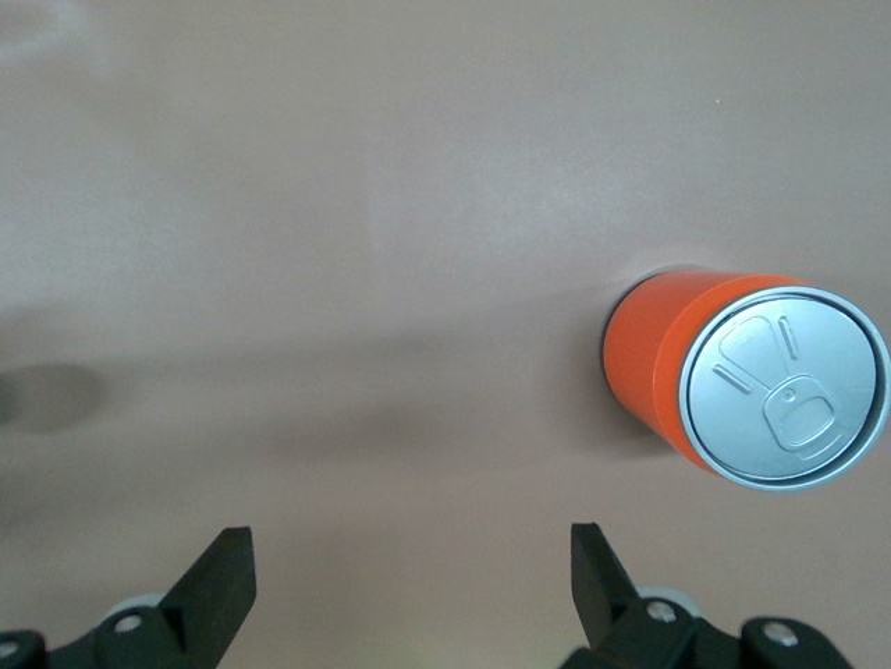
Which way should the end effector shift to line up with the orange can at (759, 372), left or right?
I'm going with right.
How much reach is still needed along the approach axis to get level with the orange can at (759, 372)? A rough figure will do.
I'd say 0.26 m.
